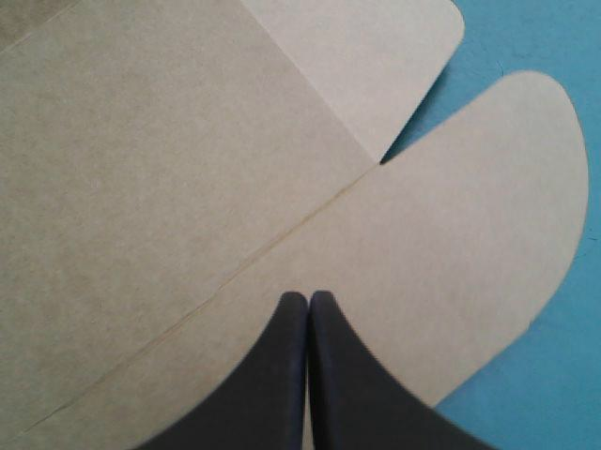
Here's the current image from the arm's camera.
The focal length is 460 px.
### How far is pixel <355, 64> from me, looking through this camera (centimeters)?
28.0

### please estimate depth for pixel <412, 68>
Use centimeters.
27.9

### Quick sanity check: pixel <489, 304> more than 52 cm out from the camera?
No

